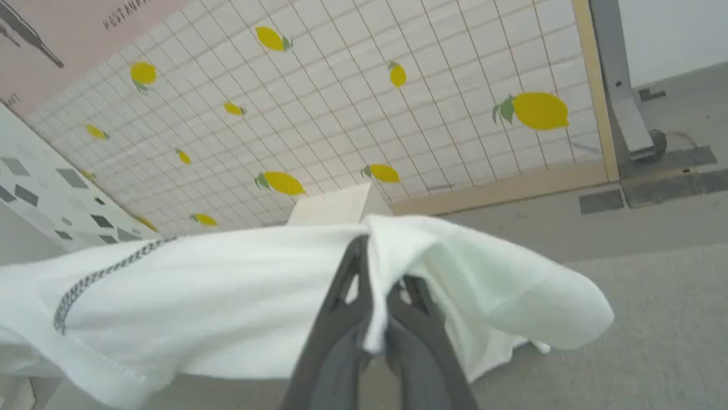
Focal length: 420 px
true distance point (206, 100) to point (694, 189):
0.92m
d(point (79, 143), point (666, 375)):
1.28m
3D dist point (14, 69) to point (276, 190):
0.66m
more distant of point (128, 130) / point (694, 189):
point (128, 130)
